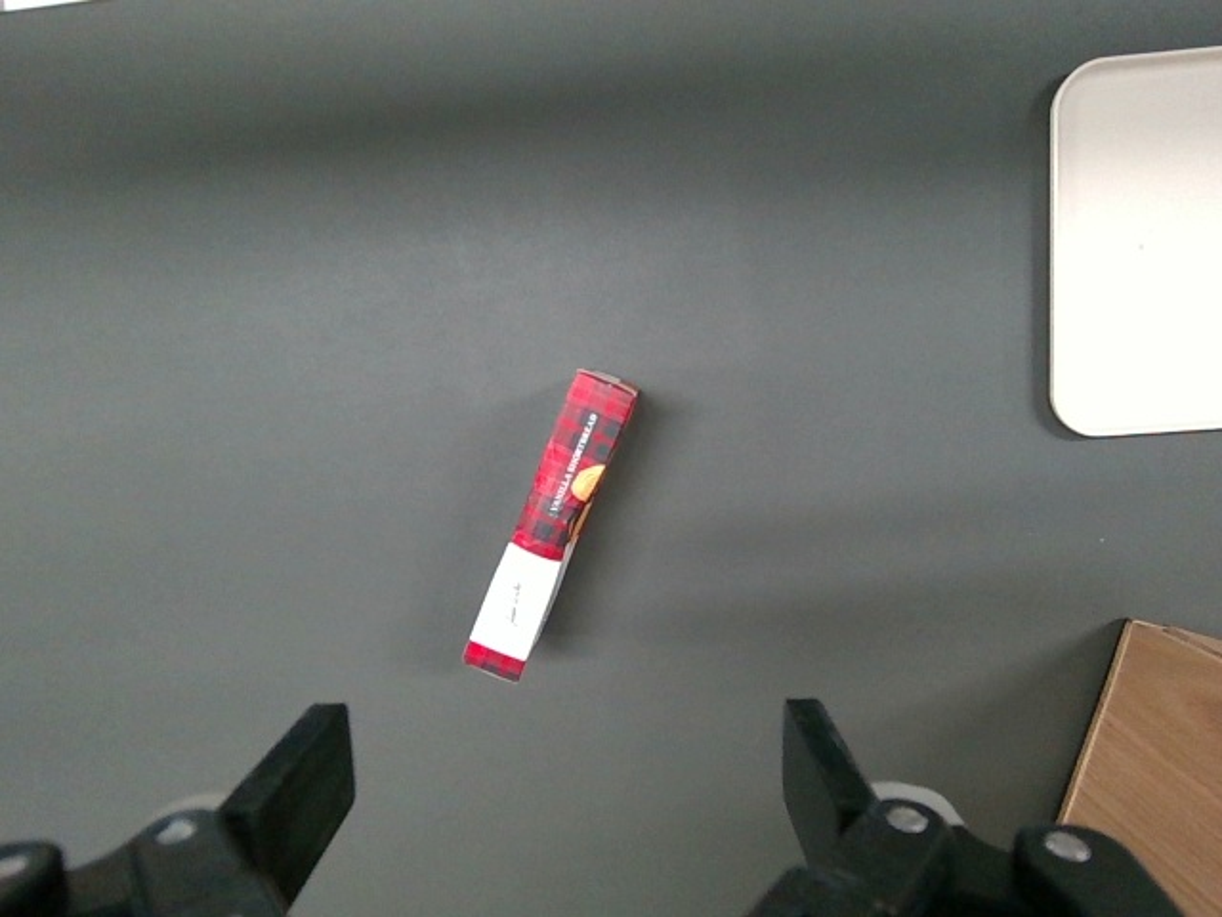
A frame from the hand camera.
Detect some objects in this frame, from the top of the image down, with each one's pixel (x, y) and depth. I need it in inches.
white plastic tray: [1137, 167]; 20.6 in
red plaid box: [598, 407]; 18.8 in
brown wooden box: [1148, 772]; 19.8 in

